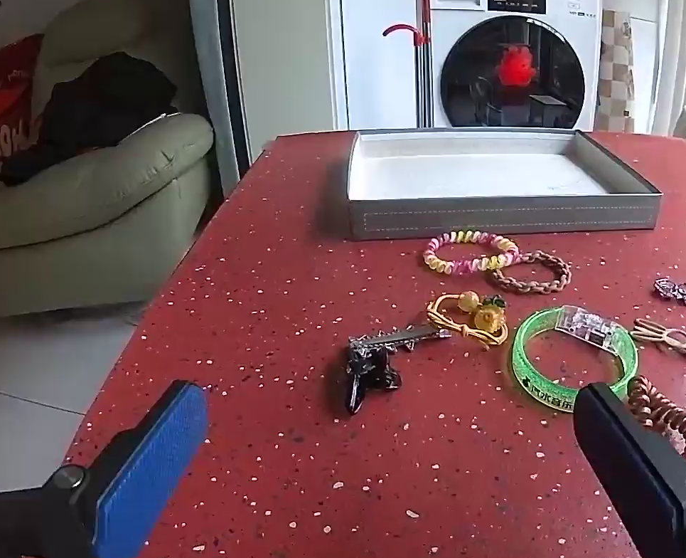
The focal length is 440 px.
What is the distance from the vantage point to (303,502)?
18.1 centimetres

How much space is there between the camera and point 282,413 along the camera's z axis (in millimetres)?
227

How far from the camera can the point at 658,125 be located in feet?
3.67

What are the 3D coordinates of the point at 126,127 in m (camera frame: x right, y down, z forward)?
(-0.613, -0.408, 1.069)

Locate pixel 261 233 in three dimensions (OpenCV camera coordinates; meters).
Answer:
(-0.076, -0.042, 0.399)

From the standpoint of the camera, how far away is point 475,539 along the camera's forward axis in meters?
0.15

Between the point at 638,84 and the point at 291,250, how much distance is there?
164.2 cm

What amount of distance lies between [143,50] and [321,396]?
1.51 m

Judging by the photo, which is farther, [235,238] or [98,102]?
[98,102]

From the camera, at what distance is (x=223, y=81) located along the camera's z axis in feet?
3.59

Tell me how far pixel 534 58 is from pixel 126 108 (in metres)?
1.27

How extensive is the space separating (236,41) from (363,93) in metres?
0.50

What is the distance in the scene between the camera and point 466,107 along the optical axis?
131.3 cm

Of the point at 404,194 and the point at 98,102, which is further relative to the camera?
the point at 98,102

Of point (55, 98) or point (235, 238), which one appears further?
point (55, 98)

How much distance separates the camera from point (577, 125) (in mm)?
1283

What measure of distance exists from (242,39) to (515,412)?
3.701 feet

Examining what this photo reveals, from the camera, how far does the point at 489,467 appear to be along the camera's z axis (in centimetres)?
18.2

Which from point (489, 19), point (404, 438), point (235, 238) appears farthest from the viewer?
point (489, 19)

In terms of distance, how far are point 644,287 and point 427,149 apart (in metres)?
0.32

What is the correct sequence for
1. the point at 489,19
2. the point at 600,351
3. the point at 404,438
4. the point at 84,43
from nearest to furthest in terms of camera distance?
1. the point at 404,438
2. the point at 600,351
3. the point at 489,19
4. the point at 84,43

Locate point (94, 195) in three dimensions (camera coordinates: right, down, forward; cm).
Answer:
(-58.7, -18.6, 89.9)

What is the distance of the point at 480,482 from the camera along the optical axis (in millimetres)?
176
